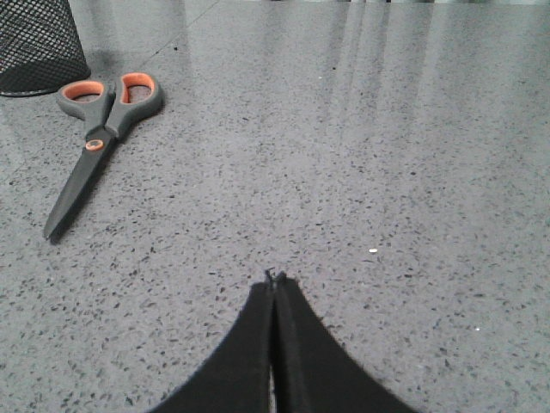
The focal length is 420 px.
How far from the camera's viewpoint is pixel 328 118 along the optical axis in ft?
1.04

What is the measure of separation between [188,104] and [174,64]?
91 millimetres

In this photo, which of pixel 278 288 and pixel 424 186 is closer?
pixel 278 288

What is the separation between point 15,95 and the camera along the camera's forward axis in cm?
35.0

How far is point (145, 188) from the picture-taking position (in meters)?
0.25

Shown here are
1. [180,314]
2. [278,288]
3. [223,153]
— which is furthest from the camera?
[223,153]

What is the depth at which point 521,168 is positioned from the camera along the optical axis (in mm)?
264

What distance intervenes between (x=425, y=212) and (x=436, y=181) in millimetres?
30

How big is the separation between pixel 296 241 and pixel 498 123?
0.19 m

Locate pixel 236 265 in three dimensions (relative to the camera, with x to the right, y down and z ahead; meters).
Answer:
(-0.017, 0.033, 0.204)

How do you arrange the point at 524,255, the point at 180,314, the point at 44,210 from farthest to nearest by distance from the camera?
the point at 44,210 > the point at 524,255 > the point at 180,314

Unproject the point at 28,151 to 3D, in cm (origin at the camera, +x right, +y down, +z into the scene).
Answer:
(-16.3, -3.0, 28.6)

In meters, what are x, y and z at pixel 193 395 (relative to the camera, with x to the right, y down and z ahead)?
(-0.012, 0.030, 0.065)

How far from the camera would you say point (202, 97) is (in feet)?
1.14

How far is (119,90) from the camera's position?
0.34 metres

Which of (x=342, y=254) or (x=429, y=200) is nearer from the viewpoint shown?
(x=342, y=254)

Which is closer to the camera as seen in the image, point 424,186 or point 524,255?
point 524,255

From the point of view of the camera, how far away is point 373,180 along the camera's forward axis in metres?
0.26

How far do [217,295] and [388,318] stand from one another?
75mm

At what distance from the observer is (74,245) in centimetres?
21.5

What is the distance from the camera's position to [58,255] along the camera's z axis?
0.21 metres

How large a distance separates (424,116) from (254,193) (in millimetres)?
154

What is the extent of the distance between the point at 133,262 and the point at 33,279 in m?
0.04
